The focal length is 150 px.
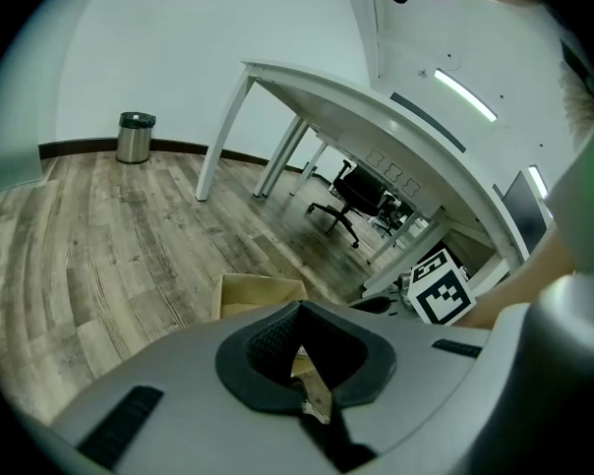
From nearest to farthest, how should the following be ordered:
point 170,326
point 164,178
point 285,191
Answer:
point 170,326
point 164,178
point 285,191

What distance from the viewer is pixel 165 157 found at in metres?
0.807

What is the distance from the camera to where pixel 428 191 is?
1.721 feet

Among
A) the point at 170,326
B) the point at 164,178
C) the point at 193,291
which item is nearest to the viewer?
the point at 170,326

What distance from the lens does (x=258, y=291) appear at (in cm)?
49.3

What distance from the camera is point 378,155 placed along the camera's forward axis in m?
0.606

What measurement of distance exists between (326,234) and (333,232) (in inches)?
6.92

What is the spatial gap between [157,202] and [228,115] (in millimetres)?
535

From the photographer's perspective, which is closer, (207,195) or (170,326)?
(170,326)

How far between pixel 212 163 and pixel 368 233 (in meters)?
2.466

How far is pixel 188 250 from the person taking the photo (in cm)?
52.1

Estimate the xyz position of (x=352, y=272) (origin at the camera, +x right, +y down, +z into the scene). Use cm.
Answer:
(44.4, 28.6, 113.8)

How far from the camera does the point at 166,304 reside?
35.1 cm

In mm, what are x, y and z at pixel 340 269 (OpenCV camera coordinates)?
(324, 242, 1071)

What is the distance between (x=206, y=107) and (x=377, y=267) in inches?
88.81

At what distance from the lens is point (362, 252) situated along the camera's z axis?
158.6cm

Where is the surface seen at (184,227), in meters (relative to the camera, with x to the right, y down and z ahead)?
(-0.508, -0.041, 0.576)

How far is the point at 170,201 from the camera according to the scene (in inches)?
24.29

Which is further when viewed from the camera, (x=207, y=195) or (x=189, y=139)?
(x=189, y=139)

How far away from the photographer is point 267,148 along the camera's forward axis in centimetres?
174.4

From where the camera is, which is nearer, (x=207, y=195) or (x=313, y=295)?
(x=313, y=295)

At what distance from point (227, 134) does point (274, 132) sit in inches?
52.26

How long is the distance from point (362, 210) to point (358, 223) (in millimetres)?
1310
